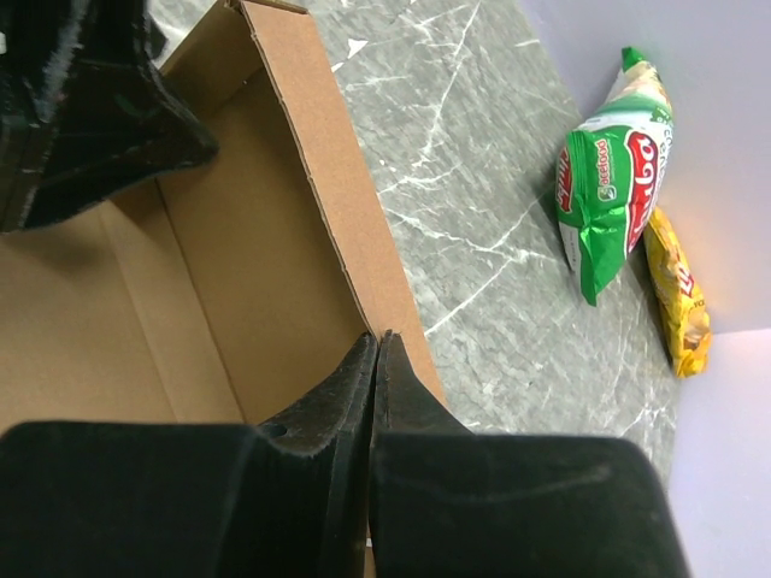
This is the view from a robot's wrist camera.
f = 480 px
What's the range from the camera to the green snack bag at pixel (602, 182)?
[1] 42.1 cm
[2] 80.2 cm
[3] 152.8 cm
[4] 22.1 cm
1
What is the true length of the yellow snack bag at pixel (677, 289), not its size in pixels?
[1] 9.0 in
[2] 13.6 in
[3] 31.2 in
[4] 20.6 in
1
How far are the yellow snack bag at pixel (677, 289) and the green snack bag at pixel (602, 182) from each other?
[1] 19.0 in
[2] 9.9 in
2
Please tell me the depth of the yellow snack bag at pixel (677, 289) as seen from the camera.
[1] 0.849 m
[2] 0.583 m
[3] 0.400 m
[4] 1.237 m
2
